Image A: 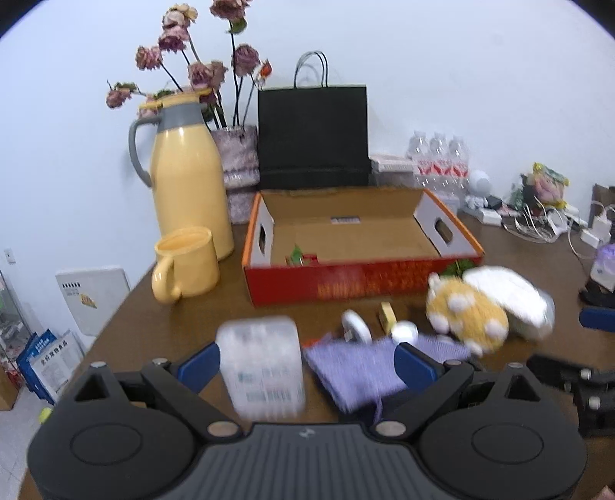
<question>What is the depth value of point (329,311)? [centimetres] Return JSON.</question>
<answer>{"answer_cm": 37.1}</answer>
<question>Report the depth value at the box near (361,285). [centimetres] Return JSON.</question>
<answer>{"answer_cm": 36.9}</answer>
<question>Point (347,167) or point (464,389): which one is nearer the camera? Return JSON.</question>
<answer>{"answer": "point (464,389)"}</answer>
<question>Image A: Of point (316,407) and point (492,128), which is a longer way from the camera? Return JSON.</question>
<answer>{"answer": "point (492,128)"}</answer>
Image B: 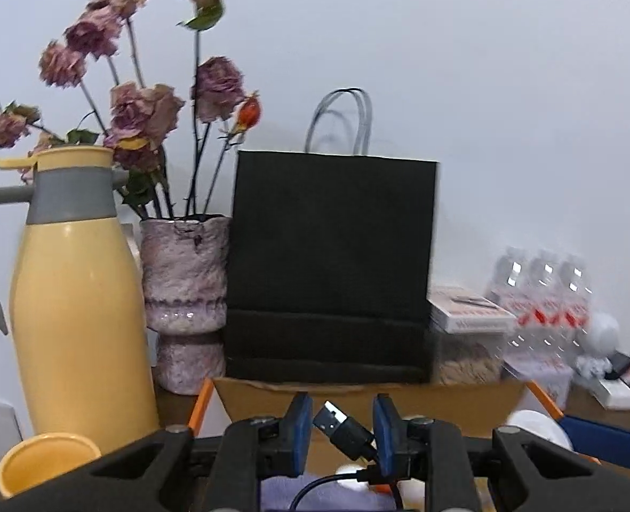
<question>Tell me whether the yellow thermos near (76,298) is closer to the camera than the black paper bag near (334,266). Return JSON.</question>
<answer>{"answer": true}</answer>
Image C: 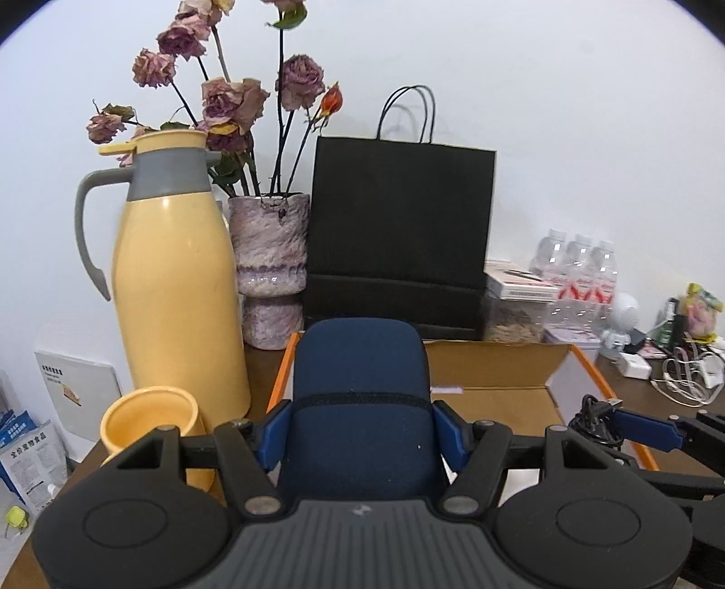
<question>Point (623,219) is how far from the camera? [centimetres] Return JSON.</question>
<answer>{"answer_cm": 51.2}</answer>
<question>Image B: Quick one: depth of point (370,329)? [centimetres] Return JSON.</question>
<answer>{"answer_cm": 49.0}</answer>
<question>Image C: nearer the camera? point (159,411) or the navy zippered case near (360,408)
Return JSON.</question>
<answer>{"answer": "navy zippered case near (360,408)"}</answer>
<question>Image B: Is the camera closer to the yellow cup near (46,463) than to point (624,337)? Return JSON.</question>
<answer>{"answer": true}</answer>
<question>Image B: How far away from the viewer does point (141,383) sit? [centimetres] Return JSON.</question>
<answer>{"answer_cm": 33.6}</answer>
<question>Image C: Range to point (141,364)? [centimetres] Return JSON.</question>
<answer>{"answer_cm": 28.3}</answer>
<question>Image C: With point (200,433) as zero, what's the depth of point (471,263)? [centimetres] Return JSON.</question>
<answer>{"answer_cm": 20.6}</answer>
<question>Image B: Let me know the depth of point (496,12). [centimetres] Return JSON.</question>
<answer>{"answer_cm": 53.8}</answer>
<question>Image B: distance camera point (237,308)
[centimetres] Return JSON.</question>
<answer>{"answer_cm": 49.7}</answer>
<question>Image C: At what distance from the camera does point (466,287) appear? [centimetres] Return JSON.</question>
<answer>{"answer_cm": 47.2}</answer>
